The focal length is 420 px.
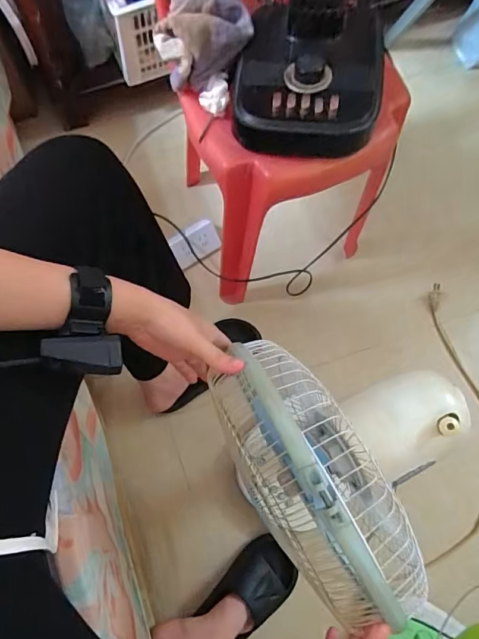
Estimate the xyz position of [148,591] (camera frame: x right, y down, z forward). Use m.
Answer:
(-0.152, 0.454, 0.608)

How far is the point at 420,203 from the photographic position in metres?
1.005

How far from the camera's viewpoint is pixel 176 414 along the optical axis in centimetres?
78.9

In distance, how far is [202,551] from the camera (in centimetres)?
70.2

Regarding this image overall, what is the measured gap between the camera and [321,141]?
0.608 meters

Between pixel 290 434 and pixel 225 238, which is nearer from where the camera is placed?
pixel 290 434

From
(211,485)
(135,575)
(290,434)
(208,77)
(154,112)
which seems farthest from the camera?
(154,112)

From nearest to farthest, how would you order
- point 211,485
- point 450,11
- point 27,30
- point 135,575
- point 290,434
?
point 290,434, point 135,575, point 211,485, point 27,30, point 450,11

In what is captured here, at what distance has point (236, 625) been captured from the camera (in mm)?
573

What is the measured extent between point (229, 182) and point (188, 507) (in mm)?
561

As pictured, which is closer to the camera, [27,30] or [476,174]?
[27,30]

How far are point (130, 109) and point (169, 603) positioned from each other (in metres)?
1.038

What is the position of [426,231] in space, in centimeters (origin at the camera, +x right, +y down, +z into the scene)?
(38.6, -16.3, 97.7)

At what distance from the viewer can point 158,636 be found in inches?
21.96

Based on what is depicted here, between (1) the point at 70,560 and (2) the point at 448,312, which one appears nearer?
(1) the point at 70,560

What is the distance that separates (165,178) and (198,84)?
35.0 centimetres

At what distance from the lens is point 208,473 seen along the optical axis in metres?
0.745

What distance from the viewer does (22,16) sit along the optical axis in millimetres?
825

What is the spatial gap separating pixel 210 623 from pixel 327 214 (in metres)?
0.800

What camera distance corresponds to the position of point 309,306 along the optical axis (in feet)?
2.996

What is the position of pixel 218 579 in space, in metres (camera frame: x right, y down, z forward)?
(-0.038, 0.470, 0.672)

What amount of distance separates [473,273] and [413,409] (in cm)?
60.0

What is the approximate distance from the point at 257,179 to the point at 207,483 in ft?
1.698
